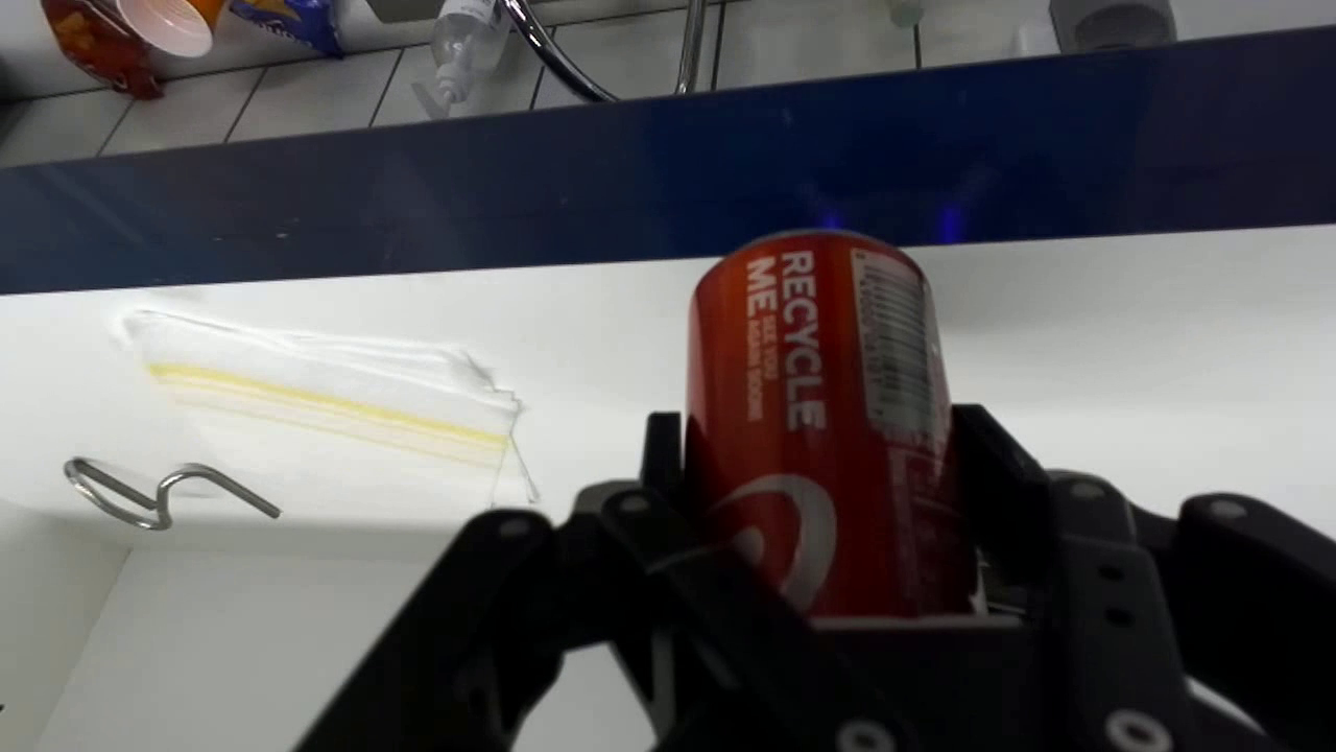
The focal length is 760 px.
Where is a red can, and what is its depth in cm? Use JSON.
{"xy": [824, 428], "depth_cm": 13.6}
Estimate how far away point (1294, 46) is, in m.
0.22
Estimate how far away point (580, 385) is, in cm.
29.7
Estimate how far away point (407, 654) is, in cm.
8.9
